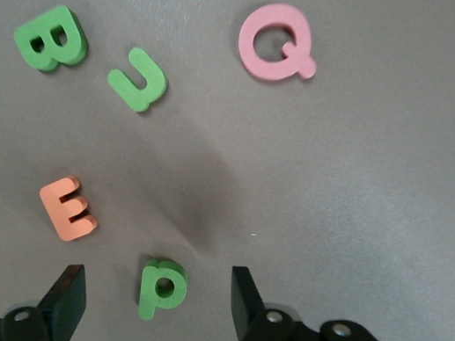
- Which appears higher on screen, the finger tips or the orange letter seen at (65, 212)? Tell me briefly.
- In the image, the orange letter seen at (65, 212) appears higher than the finger tips.
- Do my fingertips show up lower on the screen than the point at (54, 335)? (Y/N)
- N.
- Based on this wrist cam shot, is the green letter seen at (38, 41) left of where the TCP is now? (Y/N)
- Y
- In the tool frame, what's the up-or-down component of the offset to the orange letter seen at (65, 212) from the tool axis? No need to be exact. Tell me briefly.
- Looks like 0.04 m up.
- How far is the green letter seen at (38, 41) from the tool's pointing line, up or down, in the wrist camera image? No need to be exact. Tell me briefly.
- 0.12 m up relative to the gripper axis.
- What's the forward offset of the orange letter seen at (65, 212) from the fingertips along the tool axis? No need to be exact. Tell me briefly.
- Still 0.02 m.
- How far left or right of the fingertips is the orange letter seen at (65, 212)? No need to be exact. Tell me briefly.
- Close to 0.05 m to the left.
